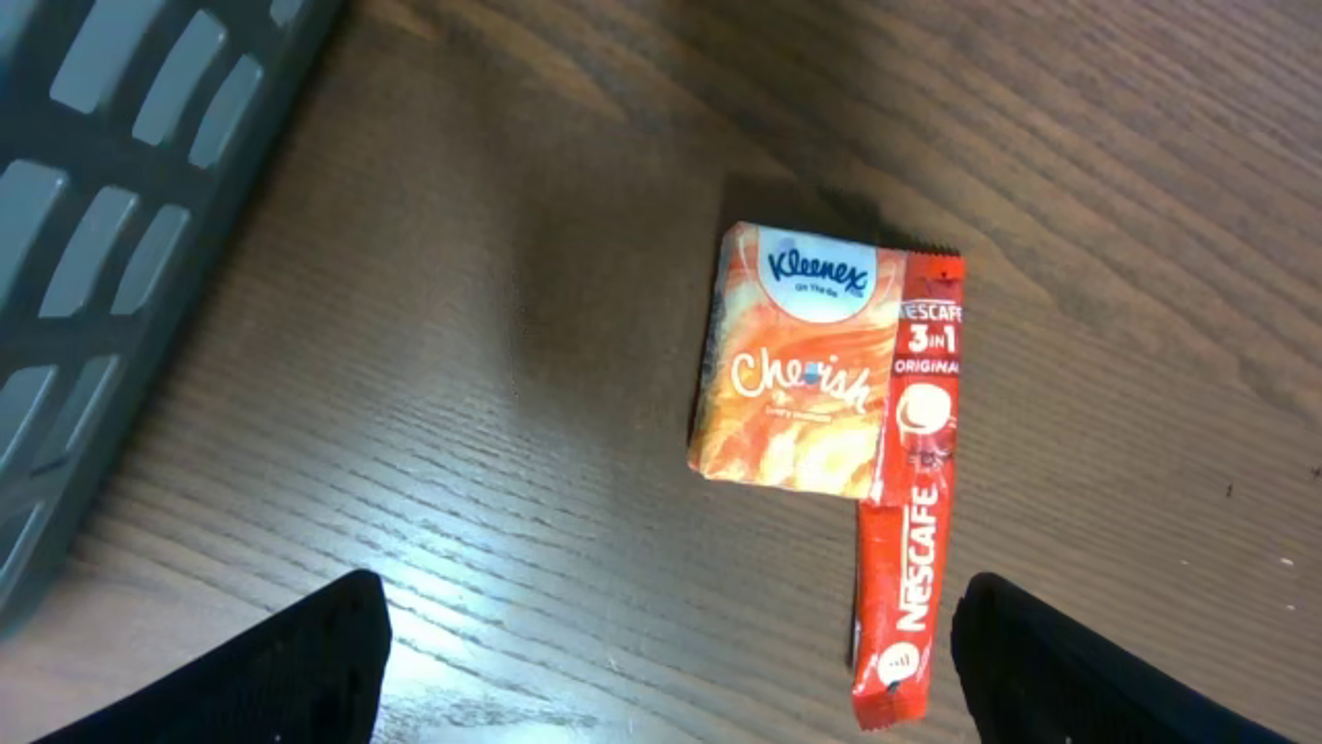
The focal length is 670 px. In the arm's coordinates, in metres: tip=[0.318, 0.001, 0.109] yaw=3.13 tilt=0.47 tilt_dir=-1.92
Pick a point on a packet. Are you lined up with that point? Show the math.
Packet: at (829, 395)
Where the gripper would land: (599, 472)
Offset right in the image ≈ 0.063 m
Offset up in the image ≈ 0.026 m
Image right, in the arm's axes = (cos(yaw), sin(yaw)) = (cos(3.13), sin(3.13)) = (-1.000, 0.012)
Image up, in the arm's axes = (-sin(yaw), cos(yaw)) = (-0.012, -1.000)
Move = offset right × image right + offset up × image up = 0.063 × (-1.000, 0.012) + 0.026 × (-0.012, -1.000) = (-0.063, -0.025) m
Target = tip + move = (0.318, 0.001) + (-0.063, -0.025) = (0.255, -0.024) m
Distance to move = √((-0.063)² + (-0.025)²) = 0.068 m
Lined up (within 0.02 m)? 0.068 ≥ 0.02, so no
